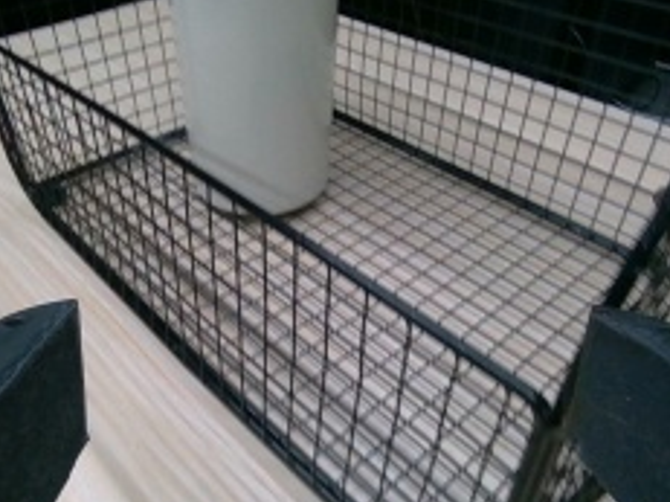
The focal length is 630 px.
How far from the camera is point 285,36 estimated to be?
0.280 meters

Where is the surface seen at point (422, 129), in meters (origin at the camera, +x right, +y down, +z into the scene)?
(0.056, -0.079, 0.427)

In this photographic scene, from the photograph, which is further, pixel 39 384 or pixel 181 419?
pixel 181 419

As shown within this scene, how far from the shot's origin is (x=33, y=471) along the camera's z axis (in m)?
0.076

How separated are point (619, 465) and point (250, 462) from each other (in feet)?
0.527

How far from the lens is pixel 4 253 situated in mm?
316

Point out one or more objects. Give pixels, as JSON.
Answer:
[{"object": "basket", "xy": [462, 375]}]

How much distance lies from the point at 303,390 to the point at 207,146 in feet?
0.448

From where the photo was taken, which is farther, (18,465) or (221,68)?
(221,68)

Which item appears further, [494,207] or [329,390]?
[494,207]

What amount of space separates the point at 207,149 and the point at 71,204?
98 mm

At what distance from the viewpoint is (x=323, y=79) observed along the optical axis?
314 millimetres

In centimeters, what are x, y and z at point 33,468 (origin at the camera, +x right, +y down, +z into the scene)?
(-3.9, 2.8, 7.6)

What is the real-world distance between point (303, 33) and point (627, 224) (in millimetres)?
199

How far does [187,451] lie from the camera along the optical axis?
229 millimetres

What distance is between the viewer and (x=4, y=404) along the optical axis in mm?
68

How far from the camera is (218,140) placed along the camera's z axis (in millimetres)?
311

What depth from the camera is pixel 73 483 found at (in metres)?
0.214
